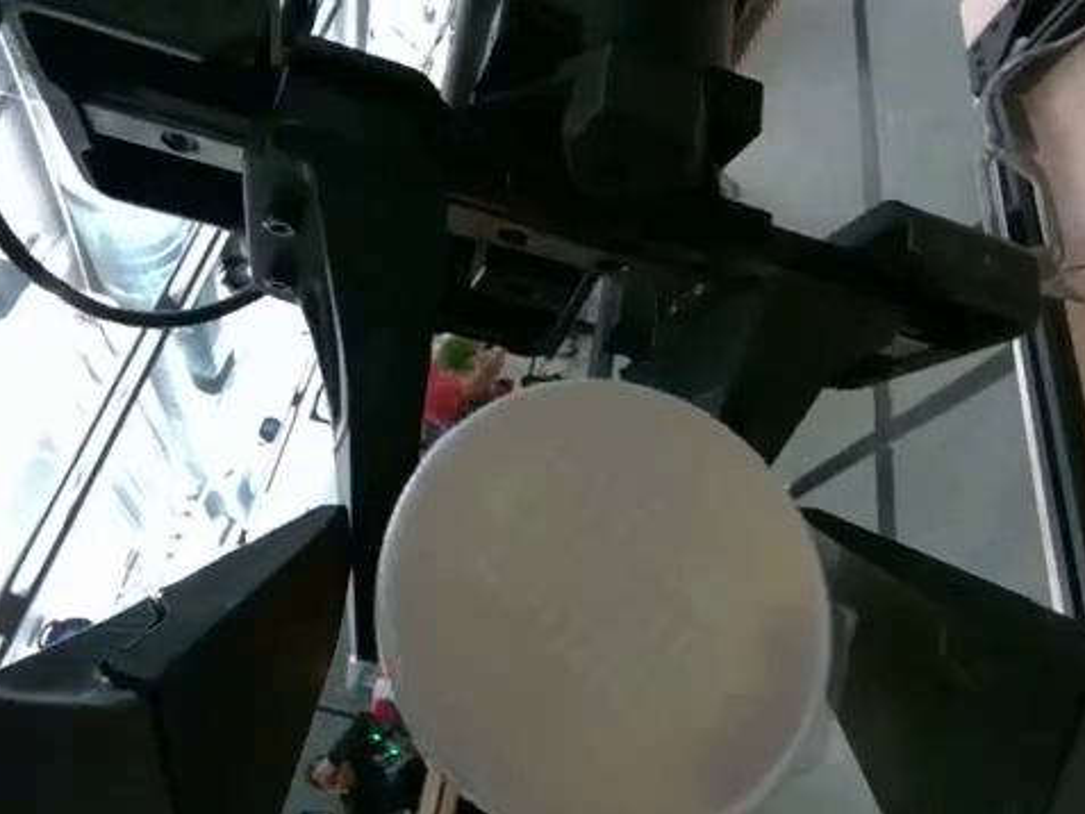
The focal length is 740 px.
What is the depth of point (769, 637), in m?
0.075
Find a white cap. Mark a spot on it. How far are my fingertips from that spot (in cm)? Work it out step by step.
Where the fingertips would meet: pixel (582, 544), depth ≈ 11.0 cm
White cap: pixel (590, 594), depth ≈ 7.2 cm
Ahead = object depth − fingertip depth = 7.2 − 11.0 = -3.8 cm
Right of the fingertips ≈ -0.3 cm
Down from the fingertips ≈ -0.1 cm
Distance = √(ahead² + right² + down²) = √((-3.8)² + (-0.3)² + (-0.1)²) = 3.8 cm
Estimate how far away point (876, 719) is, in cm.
8.5
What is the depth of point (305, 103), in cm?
11.3
